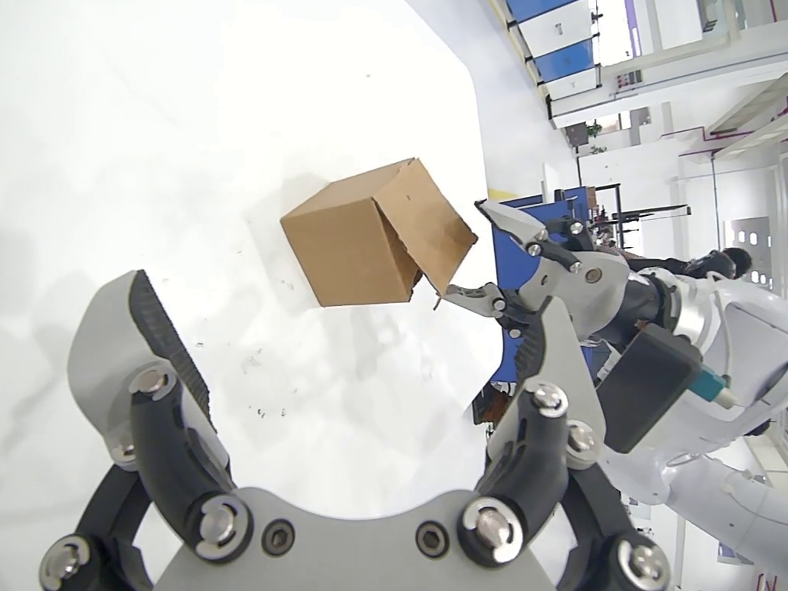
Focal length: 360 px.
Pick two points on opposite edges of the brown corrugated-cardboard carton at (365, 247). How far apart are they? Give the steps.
Actual span ≈ 12.4 cm
Edge pixels: (306, 277), (450, 206)
Span in the image = √((450 − 306)² + (277 − 206)²) = 161 px
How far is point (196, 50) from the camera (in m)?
0.22
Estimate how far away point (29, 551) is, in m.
0.14
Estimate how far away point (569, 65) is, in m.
4.71
